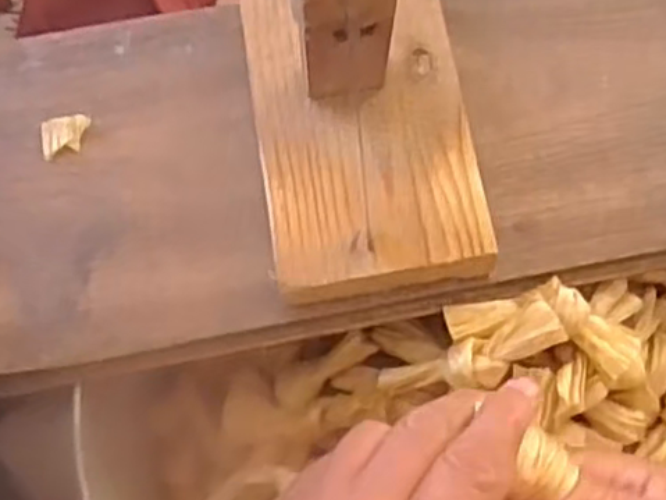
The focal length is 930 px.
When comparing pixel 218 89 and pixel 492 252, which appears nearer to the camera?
pixel 492 252

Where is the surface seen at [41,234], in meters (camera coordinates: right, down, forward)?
(-0.125, -0.007, 0.400)

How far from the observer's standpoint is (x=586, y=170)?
0.404 m

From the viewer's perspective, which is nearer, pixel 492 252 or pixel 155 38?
pixel 492 252

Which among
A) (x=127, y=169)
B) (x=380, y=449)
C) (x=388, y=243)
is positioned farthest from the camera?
(x=127, y=169)

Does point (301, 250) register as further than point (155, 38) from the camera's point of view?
No

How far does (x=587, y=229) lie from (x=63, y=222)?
0.226 metres

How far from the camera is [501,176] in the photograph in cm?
40.4

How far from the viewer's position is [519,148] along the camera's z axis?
40.7cm

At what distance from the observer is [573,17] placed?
42.8 centimetres

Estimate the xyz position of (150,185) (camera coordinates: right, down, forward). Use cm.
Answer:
(-8.0, -2.8, 40.9)

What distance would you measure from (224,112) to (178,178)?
37 mm

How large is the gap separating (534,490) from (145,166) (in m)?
0.222

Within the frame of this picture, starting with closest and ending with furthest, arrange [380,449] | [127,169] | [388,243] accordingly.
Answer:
1. [380,449]
2. [388,243]
3. [127,169]

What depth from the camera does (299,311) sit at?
0.384 meters

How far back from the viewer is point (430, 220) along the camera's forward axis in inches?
14.85

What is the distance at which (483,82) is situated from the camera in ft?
1.365

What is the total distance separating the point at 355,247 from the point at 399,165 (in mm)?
41

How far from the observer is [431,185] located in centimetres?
38.3

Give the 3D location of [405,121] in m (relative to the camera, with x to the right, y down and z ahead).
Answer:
(0.031, -0.054, 0.391)

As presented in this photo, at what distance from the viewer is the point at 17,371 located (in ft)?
1.243

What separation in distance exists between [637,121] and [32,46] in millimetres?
279

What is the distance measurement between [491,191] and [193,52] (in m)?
0.150
